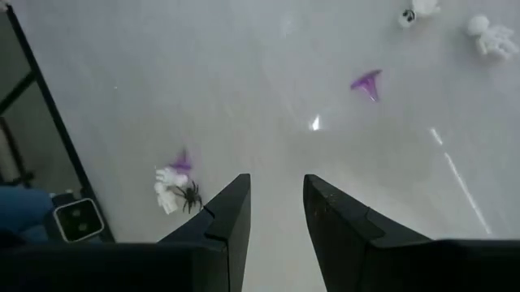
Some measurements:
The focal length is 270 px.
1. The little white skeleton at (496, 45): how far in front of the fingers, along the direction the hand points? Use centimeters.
8.6 cm
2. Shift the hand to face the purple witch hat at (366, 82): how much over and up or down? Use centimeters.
right by 7.1 cm / up by 2.9 cm
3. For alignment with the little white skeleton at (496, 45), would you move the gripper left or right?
right
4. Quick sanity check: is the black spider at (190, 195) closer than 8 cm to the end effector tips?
no
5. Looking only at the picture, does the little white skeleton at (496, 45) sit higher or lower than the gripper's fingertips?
higher
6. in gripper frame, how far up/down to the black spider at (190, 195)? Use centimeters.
down by 8.8 cm
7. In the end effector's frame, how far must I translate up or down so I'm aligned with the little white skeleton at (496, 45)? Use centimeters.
up by 5.7 cm
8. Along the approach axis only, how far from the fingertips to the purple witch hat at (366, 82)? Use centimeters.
11.4 cm
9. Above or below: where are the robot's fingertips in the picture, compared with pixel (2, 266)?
above
